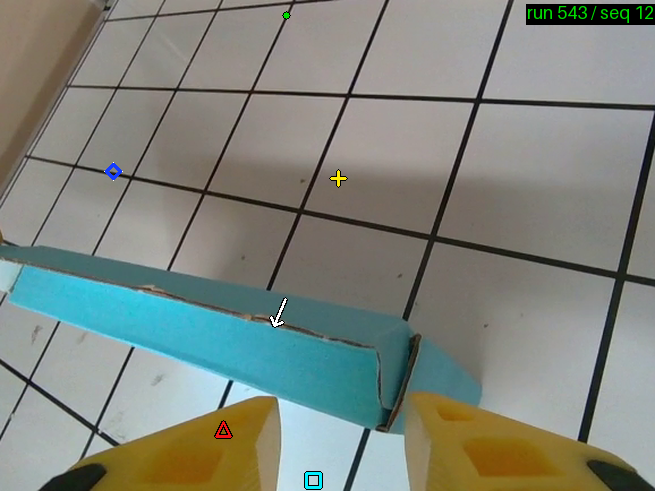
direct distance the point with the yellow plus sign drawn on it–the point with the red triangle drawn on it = 0.26 meters.
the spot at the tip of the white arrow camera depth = 0.14 meters.
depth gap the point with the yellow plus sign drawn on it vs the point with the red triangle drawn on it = 0.25 meters.
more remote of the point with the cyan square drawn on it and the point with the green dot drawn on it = The point with the green dot drawn on it.
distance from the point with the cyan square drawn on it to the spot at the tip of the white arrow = 0.16 meters.
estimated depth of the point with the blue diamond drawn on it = 0.44 meters.
